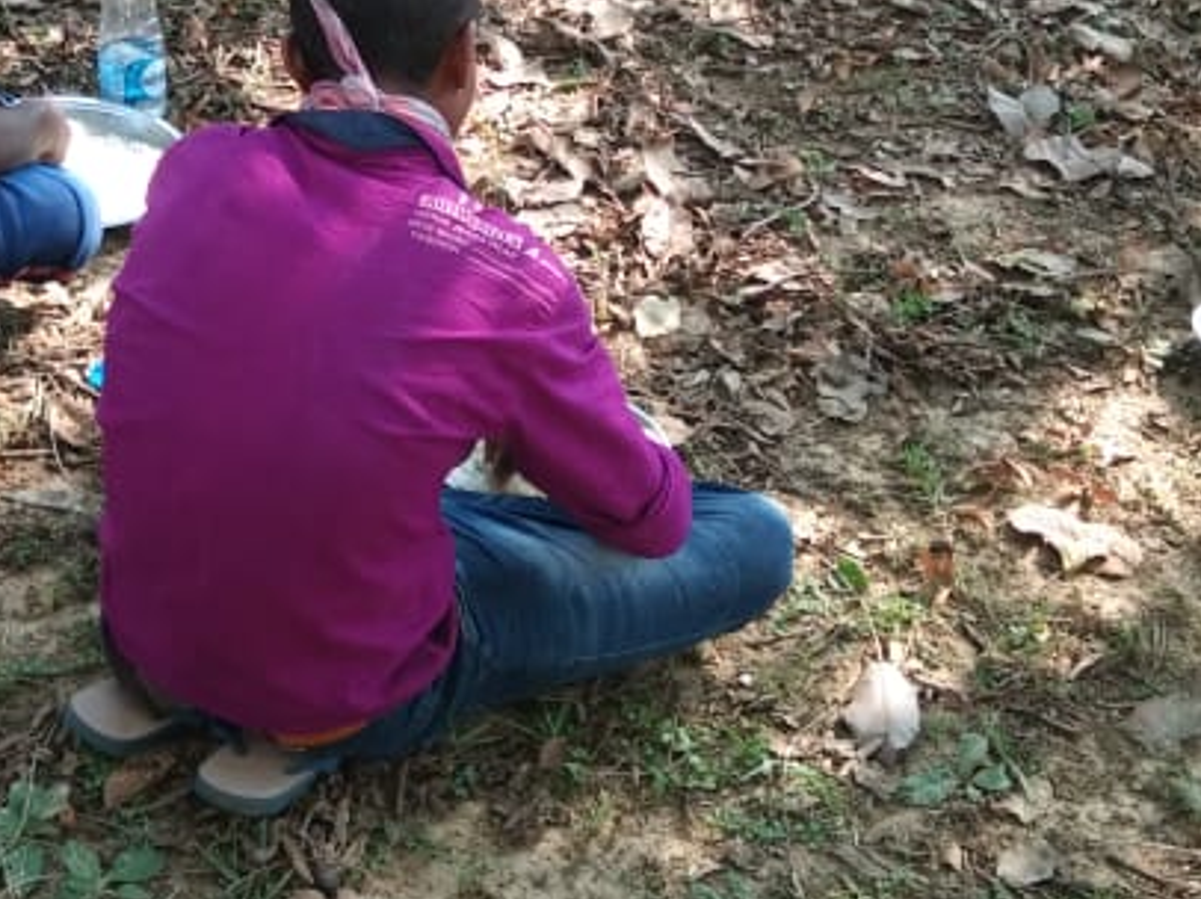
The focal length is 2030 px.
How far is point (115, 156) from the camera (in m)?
4.152
